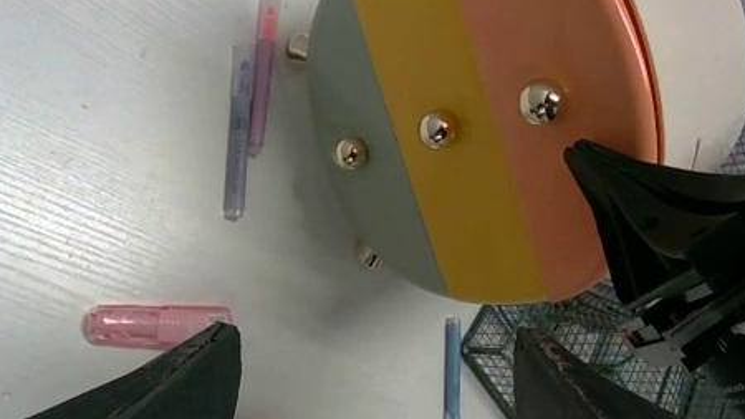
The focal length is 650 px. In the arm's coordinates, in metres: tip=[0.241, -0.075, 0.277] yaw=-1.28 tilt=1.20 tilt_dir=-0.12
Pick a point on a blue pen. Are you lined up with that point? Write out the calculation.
Blue pen: at (451, 385)
Where the gripper would land if lowered straight down: (24, 348)
Offset right in the picture ≈ 0.328 m
Offset up in the picture ≈ -0.025 m
Picture right, in the arm's axes = (cos(yaw), sin(yaw)) = (cos(-1.28), sin(-1.28)) = (0.287, -0.958)
Picture up, in the arm's axes = (-sin(yaw), cos(yaw)) = (0.958, 0.287)
Move = offset right × picture right + offset up × picture up = 0.328 × (0.287, -0.958) + (-0.025) × (0.958, 0.287) = (0.070, -0.321) m
Target = tip + move = (0.241, -0.075) + (0.070, -0.321) = (0.311, -0.396) m
Length of the move = √(0.070² + (-0.321)²) = 0.329 m
Lined up (within 0.02 m)? 0.329 ≥ 0.02, so no
